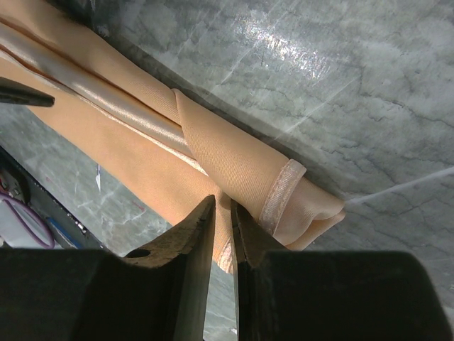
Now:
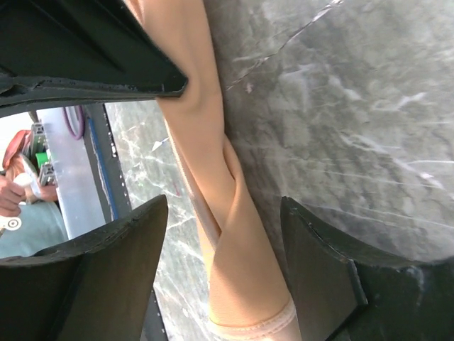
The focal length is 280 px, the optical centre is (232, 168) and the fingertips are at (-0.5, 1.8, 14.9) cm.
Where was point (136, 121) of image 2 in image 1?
[73, 177]
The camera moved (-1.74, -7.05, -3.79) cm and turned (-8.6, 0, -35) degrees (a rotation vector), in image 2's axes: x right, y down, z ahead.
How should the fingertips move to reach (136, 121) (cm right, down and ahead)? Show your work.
Match in image 1: (73, 177)
Lens distortion: small
With the camera's turn undone = (73, 177) rotated by (8.6, 0, 35) degrees = (105, 41)
Disparity in y = 41 - 121 = -80 px
Pixels from centre = 41 - 168 = -127 px
Depth = (focal length × move down - pixels from centre × move ahead) / disparity = (280 × (-7.05) - (-127) × (-3.79)) / (-80) = (-1974 - 481.33) / (-80) = -2455.33 / (-80) = 30.7 cm
Right of the camera ≈ -10.5 cm
Down from the camera ≈ -5.3 cm
From the fingertips = (right, down, depth) - fingertips = (-10.5, -5.3, 30.7) - (-0.5, 1.8, 14.9) = (-10.0, -7.1, 15.8) cm
Between the fingers? no
